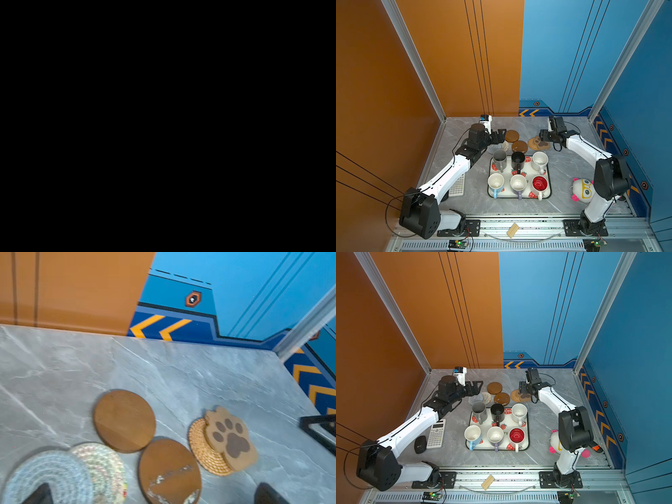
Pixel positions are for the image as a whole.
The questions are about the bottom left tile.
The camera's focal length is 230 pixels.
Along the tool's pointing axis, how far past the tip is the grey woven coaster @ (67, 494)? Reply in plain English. Projected onto the approach axis, the distance from the fingertips to the grey woven coaster @ (67, 494) comes to 13.1 centimetres.
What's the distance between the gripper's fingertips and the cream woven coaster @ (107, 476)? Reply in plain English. The straight-line distance between the gripper tips and the cream woven coaster @ (107, 476) is 26.5 centimetres.
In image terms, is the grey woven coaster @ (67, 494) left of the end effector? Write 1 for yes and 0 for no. 1
